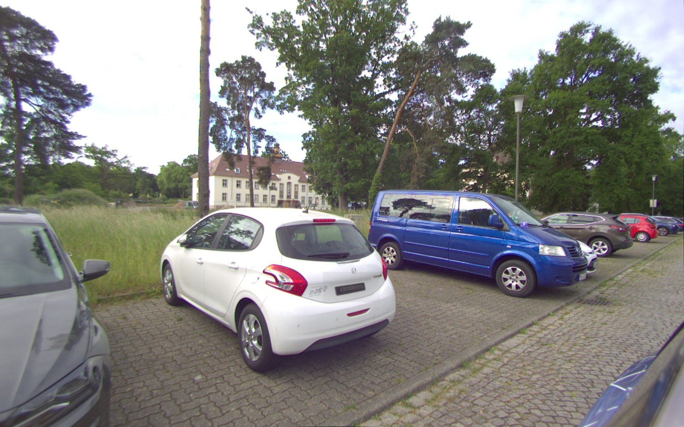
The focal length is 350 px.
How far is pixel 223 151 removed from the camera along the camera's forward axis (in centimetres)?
4877

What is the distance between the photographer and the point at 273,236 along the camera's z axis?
347 cm

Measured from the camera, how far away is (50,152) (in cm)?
3536

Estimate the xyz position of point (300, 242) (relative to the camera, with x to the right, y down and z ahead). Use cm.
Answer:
(-37, 32, 349)

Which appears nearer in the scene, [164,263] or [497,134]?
[164,263]

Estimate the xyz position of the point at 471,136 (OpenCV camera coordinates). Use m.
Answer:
(17.70, -9.32, 46.74)

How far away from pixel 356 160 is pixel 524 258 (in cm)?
3166

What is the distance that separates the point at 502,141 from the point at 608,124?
13.3 m

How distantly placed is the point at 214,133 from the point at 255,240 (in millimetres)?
48858

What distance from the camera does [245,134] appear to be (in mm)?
50767

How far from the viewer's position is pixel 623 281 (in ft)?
27.1

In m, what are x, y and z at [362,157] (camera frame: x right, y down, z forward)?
(2.96, -5.91, 41.62)

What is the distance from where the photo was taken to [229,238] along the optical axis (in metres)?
3.94

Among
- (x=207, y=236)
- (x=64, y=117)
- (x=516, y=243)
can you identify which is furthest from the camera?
(x=64, y=117)

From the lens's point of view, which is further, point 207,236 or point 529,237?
point 529,237

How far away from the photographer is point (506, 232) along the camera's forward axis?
675 centimetres

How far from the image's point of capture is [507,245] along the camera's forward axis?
6.68m

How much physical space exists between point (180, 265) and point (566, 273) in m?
6.32

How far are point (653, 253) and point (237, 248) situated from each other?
16.7m

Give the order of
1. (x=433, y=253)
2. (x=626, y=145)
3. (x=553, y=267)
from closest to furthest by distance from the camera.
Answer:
(x=553, y=267)
(x=433, y=253)
(x=626, y=145)

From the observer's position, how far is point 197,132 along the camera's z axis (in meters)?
15.3

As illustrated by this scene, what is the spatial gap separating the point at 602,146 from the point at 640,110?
6.61m

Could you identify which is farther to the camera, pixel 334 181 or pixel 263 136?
pixel 263 136
